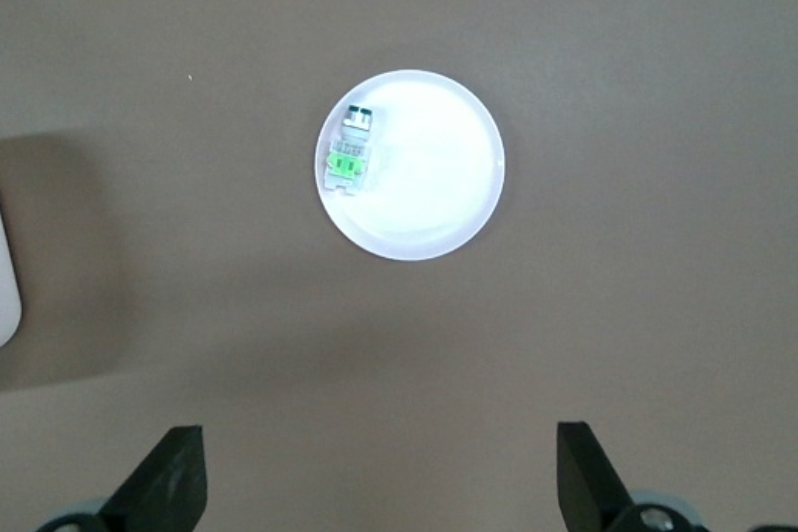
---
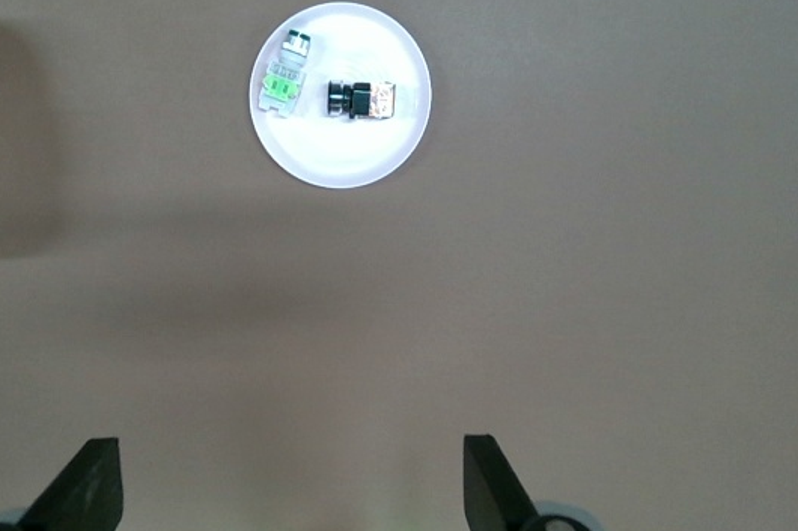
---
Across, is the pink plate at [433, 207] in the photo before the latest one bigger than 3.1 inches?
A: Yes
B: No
A
